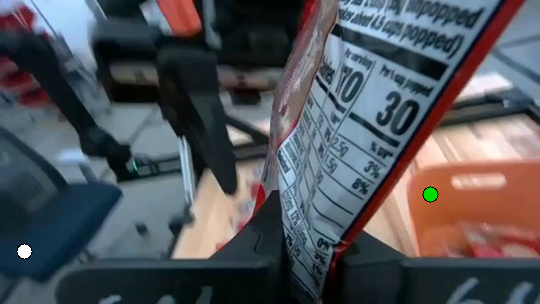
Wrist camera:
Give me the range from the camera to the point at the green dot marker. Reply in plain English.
About 0.382 meters from the camera.
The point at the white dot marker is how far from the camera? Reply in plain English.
That's 1.081 meters.
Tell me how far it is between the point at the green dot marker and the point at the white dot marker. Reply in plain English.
Roughly 1.431 meters in a straight line.
